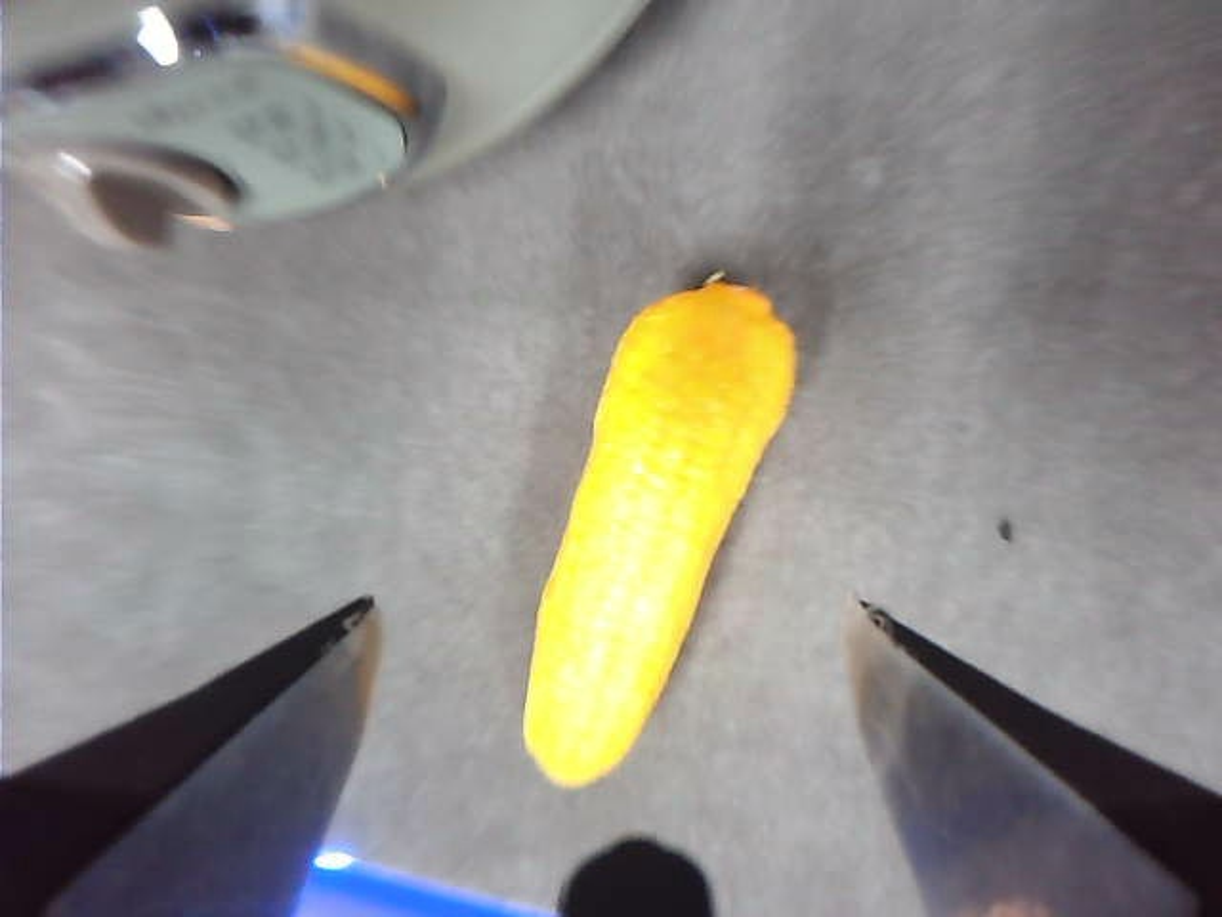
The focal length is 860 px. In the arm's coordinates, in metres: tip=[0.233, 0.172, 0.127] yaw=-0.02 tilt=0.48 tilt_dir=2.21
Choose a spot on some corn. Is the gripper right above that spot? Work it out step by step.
Corn: pixel (657, 514)
Going straight down, the gripper lands at: (758, 564)
Gap right in the picture ≈ -0.019 m
Gap up in the picture ≈ 0.015 m
Picture right, in the arm's axes = (cos(yaw), sin(yaw)) = (cos(-0.02), sin(-0.02)) = (1.000, -0.020)
Picture up, in the arm's axes = (-sin(yaw), cos(yaw)) = (0.020, 1.000)
Move = gap right × picture right + gap up × picture up = -0.019 × (1.000, -0.020) + 0.015 × (0.020, 1.000) = (-0.019, 0.015) m
New position = tip + move = (0.233, 0.172) + (-0.019, 0.015) = (0.214, 0.187) m
Distance to move = √((-0.019)² + 0.015²) = 0.024 m
Lined up (within 0.02 m)? 0.024 ≥ 0.02, so no
